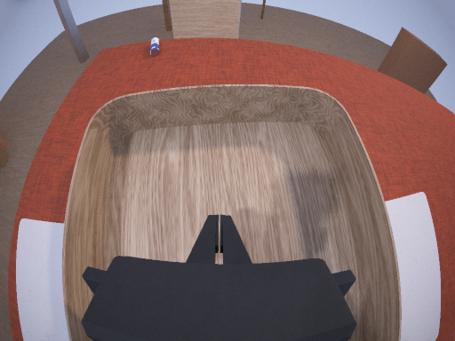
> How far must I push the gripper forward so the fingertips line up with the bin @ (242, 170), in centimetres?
The bin @ (242, 170) is 6.9 cm ahead.
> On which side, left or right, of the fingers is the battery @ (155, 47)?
Left, judging by the image.
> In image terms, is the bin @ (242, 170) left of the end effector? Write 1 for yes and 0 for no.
0
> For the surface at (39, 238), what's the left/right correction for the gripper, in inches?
Looks like 7.7 in left.
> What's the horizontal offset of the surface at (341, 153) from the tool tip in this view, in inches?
Around 4.5 in right.
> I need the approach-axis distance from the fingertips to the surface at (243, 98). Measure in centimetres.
Around 8.6 cm to go.
